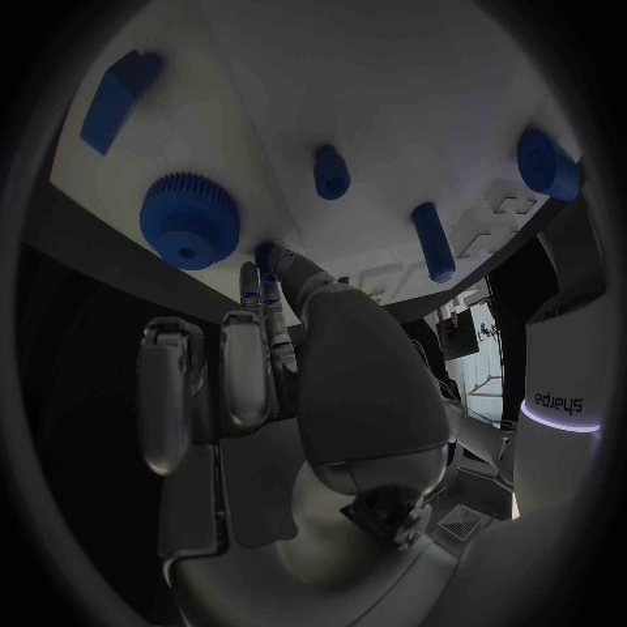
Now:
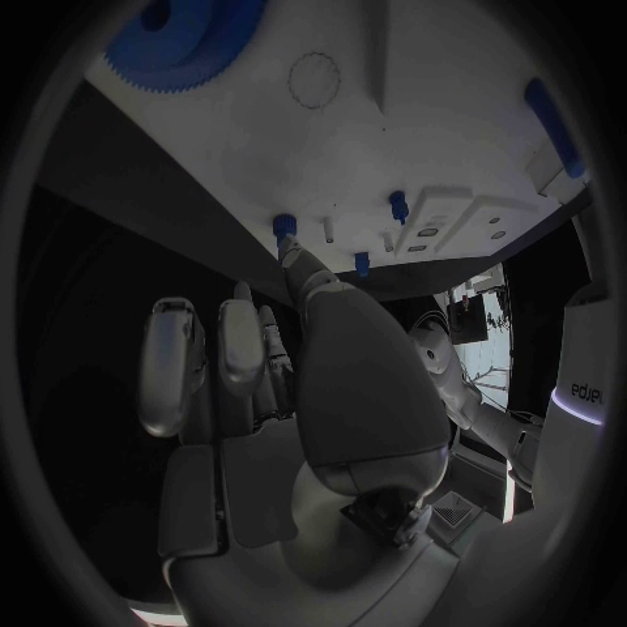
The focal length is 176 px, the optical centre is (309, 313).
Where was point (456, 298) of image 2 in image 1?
[445, 316]
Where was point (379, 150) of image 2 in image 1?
[319, 264]
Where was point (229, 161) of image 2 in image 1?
[227, 279]
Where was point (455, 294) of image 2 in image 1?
[443, 312]
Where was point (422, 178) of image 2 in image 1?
[357, 268]
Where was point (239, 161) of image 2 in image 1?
[233, 279]
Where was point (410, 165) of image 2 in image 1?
[344, 265]
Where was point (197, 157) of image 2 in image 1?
[207, 278]
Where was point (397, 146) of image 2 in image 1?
[330, 261]
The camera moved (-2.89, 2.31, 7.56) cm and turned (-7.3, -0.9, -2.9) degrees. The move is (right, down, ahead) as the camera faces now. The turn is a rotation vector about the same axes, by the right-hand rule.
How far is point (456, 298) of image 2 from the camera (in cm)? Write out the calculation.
In image 1: (445, 316)
Lens distortion: too large to triangulate
Depth by eye ≈ 131.2 cm
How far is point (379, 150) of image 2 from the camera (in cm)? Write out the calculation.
In image 1: (319, 264)
Lens distortion: too large to triangulate
Depth by eye ≈ 8.7 cm
